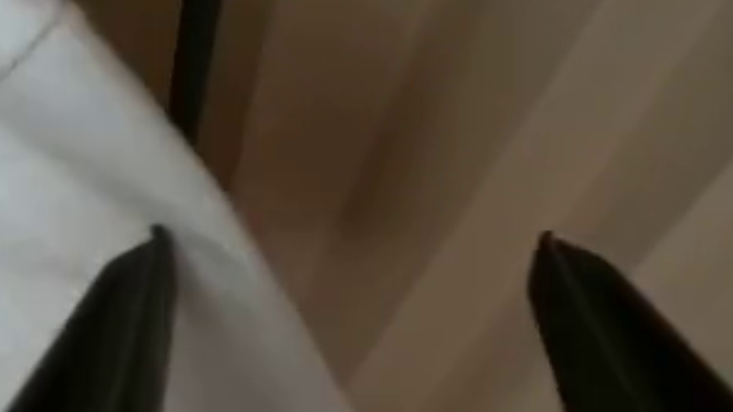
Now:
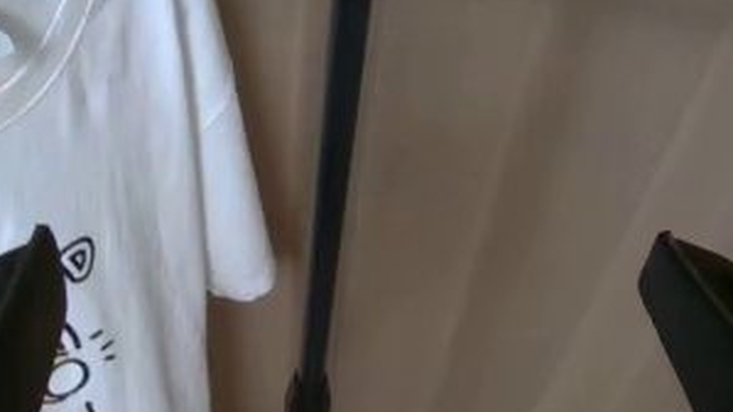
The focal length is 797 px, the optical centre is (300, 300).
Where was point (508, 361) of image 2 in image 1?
[401, 239]
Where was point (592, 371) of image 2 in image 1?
[482, 259]
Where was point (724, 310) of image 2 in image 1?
on the gripper
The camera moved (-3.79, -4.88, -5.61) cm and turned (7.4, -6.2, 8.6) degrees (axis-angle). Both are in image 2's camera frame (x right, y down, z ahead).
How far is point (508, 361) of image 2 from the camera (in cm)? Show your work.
Same point in image 1: (401, 239)
Lens distortion: small
Corrected for the turn = (401, 239) rotated by (-7.4, 6.2, -8.6) degrees = (487, 320)
Shift in y = 320 - 361 = -41 px
Pixels from centre = 320 - 300 = 20 px
Depth = (focal length * move down - pixels from centre * move ahead) / shift = (797 * (-4.88) - 20 * (-5.61)) / (-41) = (-3889.36 - (-112.2)) / (-41) = -3777.16 / (-41) = 92.1 cm
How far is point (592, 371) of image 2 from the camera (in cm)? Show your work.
Same point in image 1: (482, 259)
Lens distortion: small
Corrected for the turn = (482, 259) rotated by (-7.4, 6.2, -8.6) degrees = (574, 328)
Shift in y = 328 - 371 = -43 px
Pixels from centre = 328 - 300 = 28 px
Depth = (focal length * move down - pixels from centre * move ahead) / shift = (797 * (-4.88) - 28 * (-5.61)) / (-43) = (-3889.36 - (-157.08)) / (-43) = -3732.28 / (-43) = 86.8 cm
